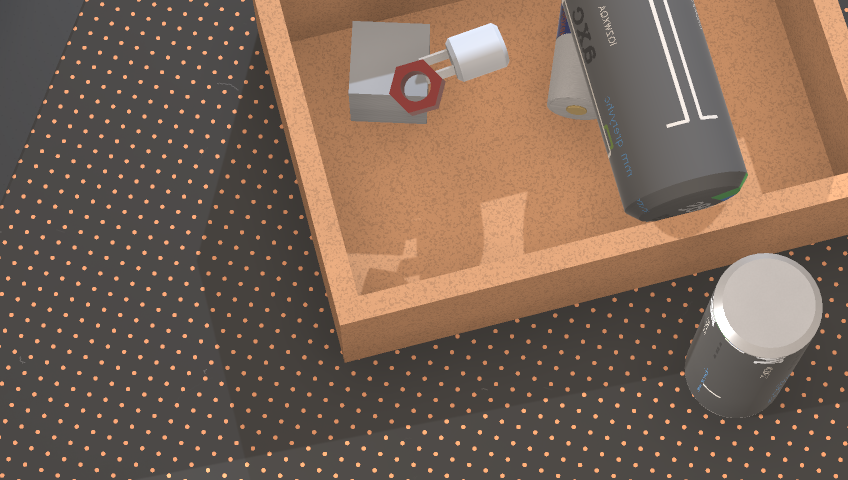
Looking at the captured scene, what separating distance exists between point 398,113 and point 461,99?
41mm

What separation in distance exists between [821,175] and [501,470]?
0.798 feet

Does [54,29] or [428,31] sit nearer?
[428,31]

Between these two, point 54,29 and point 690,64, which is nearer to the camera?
point 690,64

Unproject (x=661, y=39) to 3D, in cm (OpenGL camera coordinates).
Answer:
(12.3, 10.4, -118.5)

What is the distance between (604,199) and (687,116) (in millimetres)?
97

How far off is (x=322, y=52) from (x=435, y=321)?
18.1 centimetres

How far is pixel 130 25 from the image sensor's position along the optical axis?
129.1 cm

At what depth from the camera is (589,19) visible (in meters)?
1.20

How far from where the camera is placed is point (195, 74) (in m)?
1.28

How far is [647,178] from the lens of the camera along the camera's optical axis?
117.8cm

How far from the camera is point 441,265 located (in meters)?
1.25

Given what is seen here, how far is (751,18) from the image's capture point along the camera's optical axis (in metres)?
1.29

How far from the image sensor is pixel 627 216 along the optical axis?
125.4 centimetres

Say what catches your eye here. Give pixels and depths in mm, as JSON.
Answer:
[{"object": "plug", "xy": [471, 54], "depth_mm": 1217}, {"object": "nut", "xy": [403, 78], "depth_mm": 1212}]

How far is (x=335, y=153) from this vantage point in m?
1.26

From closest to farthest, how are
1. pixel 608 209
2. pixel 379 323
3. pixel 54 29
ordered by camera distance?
1. pixel 379 323
2. pixel 608 209
3. pixel 54 29

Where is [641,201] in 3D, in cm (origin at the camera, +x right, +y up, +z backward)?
(11.3, 2.0, -118.3)
